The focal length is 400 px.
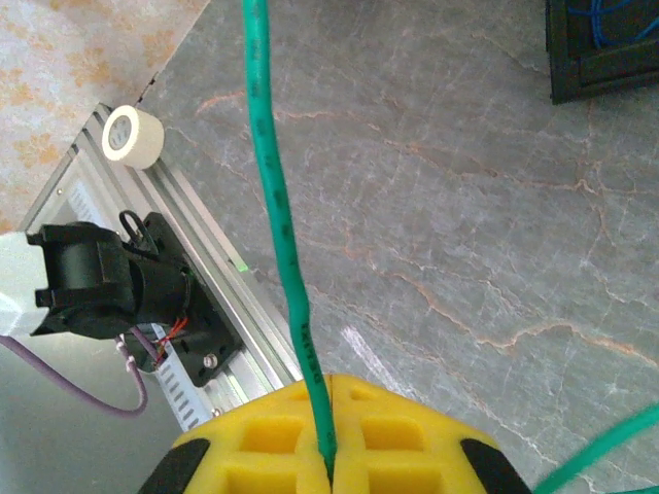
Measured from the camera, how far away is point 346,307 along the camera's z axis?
13.36 inches

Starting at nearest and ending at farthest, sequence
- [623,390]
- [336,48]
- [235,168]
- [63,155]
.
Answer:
[623,390], [336,48], [235,168], [63,155]

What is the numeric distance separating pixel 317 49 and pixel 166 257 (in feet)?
0.856

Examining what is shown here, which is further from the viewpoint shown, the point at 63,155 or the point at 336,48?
the point at 63,155

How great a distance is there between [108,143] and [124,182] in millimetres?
53

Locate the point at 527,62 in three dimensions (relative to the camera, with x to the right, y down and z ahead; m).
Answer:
(0.144, -0.135, 0.296)

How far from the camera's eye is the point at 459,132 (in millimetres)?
313

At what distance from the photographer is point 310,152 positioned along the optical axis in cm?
37.7

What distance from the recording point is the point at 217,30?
1.511 feet

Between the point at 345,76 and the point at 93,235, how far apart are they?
254 millimetres

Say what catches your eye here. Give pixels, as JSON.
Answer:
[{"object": "green cable", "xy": [276, 226]}]

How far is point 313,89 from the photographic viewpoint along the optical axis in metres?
0.385

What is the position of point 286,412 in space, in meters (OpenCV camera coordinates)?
(-0.008, 0.030, 0.073)

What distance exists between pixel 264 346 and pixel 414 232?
0.174m

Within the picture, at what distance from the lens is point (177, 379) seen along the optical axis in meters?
0.418

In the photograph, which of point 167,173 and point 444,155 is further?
point 167,173

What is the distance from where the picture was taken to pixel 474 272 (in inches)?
11.60

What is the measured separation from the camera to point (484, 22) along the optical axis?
315 mm
